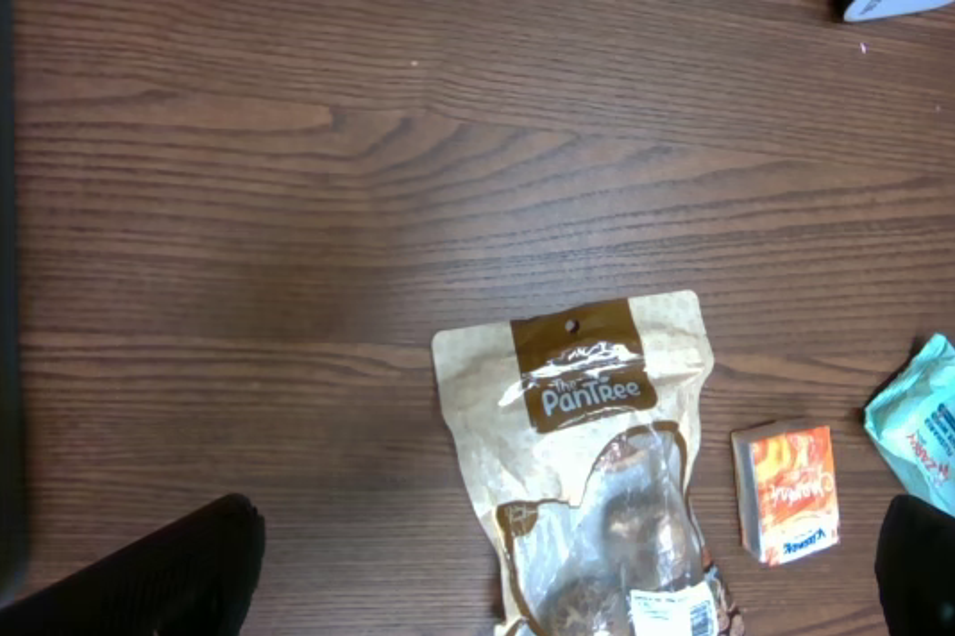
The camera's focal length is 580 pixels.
Q: Suppose the robot picks up the snack packet at pixel x=945, y=445, then the red packet at pixel x=782, y=452. Which way does its hand move between the picks, left or right?
A. right B. left
A: B
Q: When the gripper slides sideways to push the red packet at pixel x=782, y=452, which side of the gripper leads, right or left, from the camera's view?
A. left B. right
A: B
